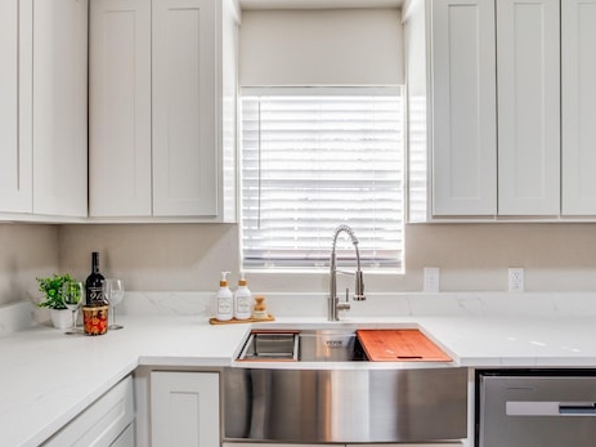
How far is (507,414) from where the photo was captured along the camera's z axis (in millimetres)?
1415

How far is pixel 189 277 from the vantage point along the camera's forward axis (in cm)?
213

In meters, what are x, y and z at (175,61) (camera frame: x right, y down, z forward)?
(-0.50, -0.66, 1.82)

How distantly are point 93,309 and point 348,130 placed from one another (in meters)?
1.40

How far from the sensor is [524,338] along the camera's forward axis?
1648mm

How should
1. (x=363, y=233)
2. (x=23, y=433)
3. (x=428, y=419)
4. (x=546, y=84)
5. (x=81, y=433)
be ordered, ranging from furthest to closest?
(x=363, y=233) → (x=546, y=84) → (x=428, y=419) → (x=81, y=433) → (x=23, y=433)

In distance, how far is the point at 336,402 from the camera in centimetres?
141

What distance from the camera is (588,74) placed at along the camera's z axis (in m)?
1.82

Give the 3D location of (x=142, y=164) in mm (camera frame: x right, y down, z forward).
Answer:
(-648, -245, 1830)

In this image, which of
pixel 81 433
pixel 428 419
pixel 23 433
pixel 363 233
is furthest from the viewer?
pixel 363 233

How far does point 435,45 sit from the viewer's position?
5.98 feet

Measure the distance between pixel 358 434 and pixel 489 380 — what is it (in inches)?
18.1

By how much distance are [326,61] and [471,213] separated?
101cm

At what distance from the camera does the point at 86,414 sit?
1.12 metres

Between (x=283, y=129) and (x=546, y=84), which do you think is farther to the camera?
(x=283, y=129)

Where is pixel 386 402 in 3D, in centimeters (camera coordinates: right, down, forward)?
(29, 58, 141)

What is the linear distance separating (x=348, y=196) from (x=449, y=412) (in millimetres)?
1104

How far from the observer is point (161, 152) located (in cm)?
182

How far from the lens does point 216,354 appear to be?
1.44 m

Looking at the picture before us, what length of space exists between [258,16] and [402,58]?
2.40ft

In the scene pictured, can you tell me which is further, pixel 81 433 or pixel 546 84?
pixel 546 84

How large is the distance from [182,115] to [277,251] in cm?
79
